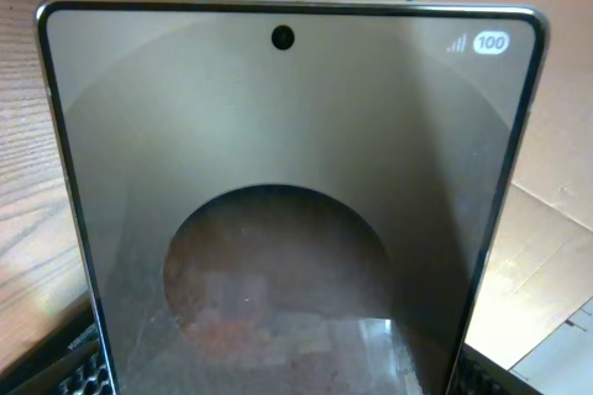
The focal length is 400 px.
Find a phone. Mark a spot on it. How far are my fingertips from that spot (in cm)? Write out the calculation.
Where the fingertips would meet: at (273, 365), depth ~ 9.5 cm
Phone: at (289, 133), depth ~ 6.7 cm
Forward = object depth - fingertip depth = 6.7 - 9.5 = -2.8 cm
Right of the fingertips ~ 0.3 cm
Down from the fingertips ~ -4.9 cm
Straight-line distance = sqrt(forward**2 + right**2 + down**2) = sqrt((-2.8)**2 + 0.3**2 + (-4.9)**2) = 5.7 cm
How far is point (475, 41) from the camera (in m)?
0.060
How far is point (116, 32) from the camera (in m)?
0.060
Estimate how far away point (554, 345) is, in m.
3.252
